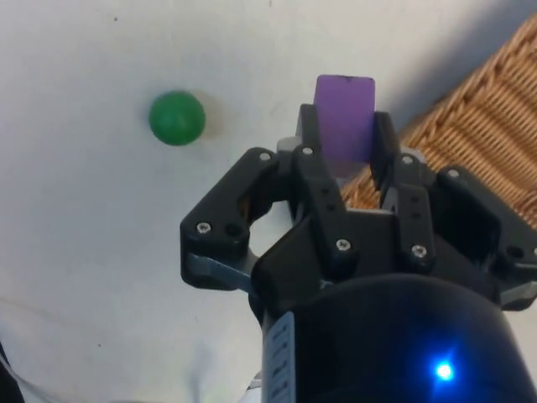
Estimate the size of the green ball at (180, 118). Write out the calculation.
Actual span ≈ 4.3 cm
Endpoints: (149, 118), (205, 118)
Span in the image = 205 - 149 = 56 px
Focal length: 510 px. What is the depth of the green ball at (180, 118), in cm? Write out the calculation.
Depth = focal length · actual span / span in the image = 510 · 4.3 / 56 = 39.2 cm
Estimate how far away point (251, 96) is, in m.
0.42
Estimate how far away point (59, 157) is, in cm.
45.8
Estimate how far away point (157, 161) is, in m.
0.46
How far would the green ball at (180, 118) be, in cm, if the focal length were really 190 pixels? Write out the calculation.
Depth = focal length · actual span / span in the image = 190 · 4.3 / 56 = 14.6 cm
